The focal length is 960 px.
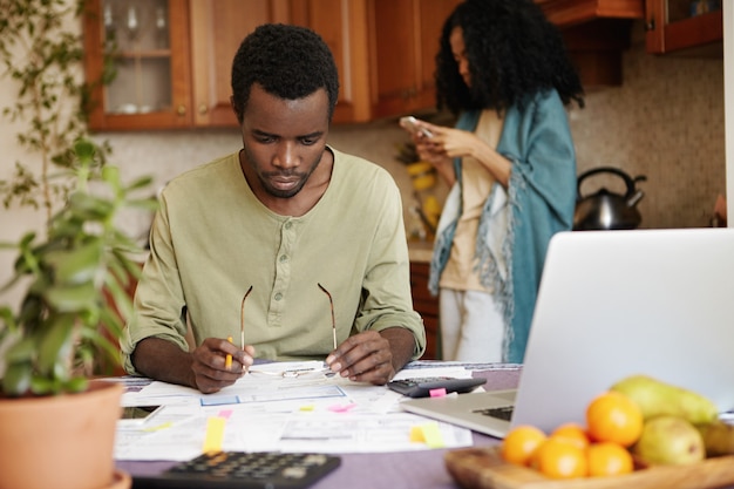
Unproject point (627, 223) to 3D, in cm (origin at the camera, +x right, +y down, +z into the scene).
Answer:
(78, -6, 289)

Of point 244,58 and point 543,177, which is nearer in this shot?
point 244,58

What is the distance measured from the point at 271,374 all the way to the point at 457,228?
1508 millimetres

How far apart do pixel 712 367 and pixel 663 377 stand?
9 cm

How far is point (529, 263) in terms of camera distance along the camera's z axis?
281 cm

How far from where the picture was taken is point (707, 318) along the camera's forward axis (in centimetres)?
112

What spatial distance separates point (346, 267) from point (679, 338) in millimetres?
866

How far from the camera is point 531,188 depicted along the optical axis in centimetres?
280

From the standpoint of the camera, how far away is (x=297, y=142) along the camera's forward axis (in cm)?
169

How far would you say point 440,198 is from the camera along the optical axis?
4.45m

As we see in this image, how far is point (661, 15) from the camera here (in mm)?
2650

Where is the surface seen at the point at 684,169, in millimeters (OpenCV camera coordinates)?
(990, -234, 3000)

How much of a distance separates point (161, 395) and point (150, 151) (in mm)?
3474

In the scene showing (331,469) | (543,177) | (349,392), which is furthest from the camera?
(543,177)

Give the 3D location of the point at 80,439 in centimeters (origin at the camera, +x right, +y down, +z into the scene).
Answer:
(-24, 16, 81)

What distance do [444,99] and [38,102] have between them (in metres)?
2.25

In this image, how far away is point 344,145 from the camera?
491 cm

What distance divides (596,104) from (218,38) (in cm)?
183

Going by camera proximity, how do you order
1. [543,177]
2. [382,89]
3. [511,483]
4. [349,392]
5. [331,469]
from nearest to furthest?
1. [511,483]
2. [331,469]
3. [349,392]
4. [543,177]
5. [382,89]

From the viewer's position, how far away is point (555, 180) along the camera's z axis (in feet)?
9.15

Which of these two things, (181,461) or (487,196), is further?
(487,196)

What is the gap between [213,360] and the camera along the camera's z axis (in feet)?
4.51

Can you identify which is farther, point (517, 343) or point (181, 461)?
point (517, 343)
